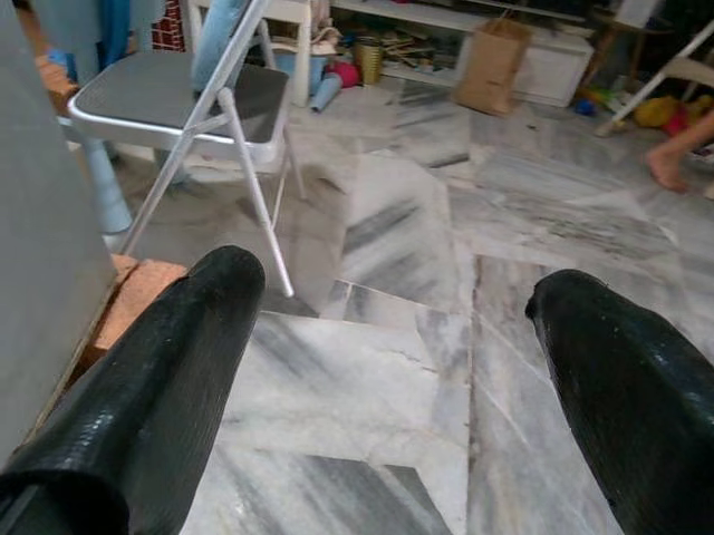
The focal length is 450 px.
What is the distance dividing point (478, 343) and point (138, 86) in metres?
0.92

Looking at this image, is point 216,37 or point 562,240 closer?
point 216,37

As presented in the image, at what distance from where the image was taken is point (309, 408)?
35.01 inches

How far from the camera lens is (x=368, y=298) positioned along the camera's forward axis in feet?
3.68

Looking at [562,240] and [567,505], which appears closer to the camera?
[567,505]

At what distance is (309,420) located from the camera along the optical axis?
34.35 inches

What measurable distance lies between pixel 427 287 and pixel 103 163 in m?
0.87

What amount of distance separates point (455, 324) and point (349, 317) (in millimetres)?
257

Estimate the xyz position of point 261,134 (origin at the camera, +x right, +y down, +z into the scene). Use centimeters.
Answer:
(-17.9, -24.4, 85.3)

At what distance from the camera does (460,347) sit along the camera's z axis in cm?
104.3

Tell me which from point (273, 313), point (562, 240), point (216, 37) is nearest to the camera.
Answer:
point (216, 37)

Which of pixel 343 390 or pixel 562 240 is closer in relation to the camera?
pixel 343 390

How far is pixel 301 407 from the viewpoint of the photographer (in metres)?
0.89

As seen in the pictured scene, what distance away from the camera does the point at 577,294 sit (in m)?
0.09

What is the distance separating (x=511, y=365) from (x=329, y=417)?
1.424 feet

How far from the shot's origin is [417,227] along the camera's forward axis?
1.35 metres

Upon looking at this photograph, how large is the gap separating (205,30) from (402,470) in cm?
87.3

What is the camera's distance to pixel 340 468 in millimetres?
815

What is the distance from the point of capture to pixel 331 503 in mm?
774

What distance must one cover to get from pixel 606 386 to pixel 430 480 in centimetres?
83.7

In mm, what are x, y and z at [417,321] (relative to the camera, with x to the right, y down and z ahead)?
(145, 138, 1082)

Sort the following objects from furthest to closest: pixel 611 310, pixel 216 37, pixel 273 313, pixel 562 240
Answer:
pixel 562 240 > pixel 273 313 > pixel 216 37 > pixel 611 310

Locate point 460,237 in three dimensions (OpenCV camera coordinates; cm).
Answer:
(30.7, -7.6, 134.8)
